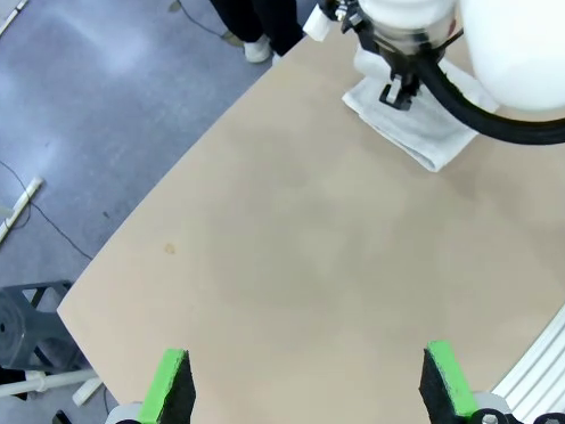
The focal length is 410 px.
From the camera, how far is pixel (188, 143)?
About 5.6 ft.
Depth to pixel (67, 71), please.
About 6.7 ft.
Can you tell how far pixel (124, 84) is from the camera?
About 6.2 ft.
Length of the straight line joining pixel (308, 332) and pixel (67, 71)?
About 7.1 ft.
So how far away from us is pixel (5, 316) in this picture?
About 4.3 ft.
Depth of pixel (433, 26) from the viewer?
About 1.0 ft.
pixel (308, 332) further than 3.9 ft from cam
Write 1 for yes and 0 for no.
0
